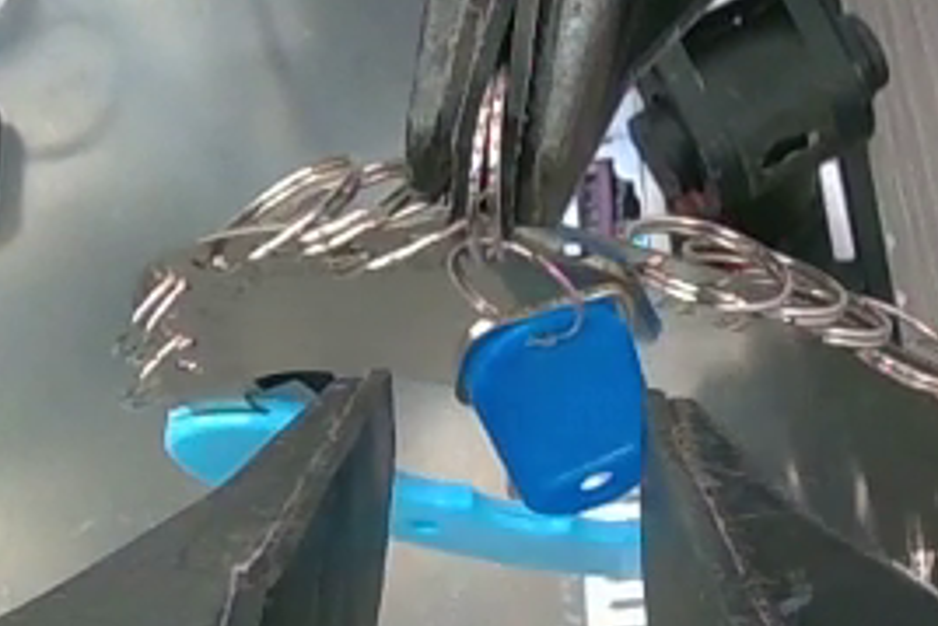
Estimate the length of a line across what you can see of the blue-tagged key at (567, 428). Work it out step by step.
Physical size ≈ 2.4 cm
Opposite edges: (528, 312), (593, 504)
Size in pixels = √((593 − 528)² + (504 − 312)²) = 203 px
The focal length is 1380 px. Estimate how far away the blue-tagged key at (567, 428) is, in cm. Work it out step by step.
Depth = focal length × physical size ÷ size in pixels = 1380 × 2.4 ÷ 203 = 16.3 cm
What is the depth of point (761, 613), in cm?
8.4
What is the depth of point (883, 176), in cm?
61.3
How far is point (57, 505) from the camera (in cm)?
61.2
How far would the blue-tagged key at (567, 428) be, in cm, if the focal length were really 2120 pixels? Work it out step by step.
Depth = focal length × physical size ÷ size in pixels = 2120 × 2.4 ÷ 203 = 25.1 cm
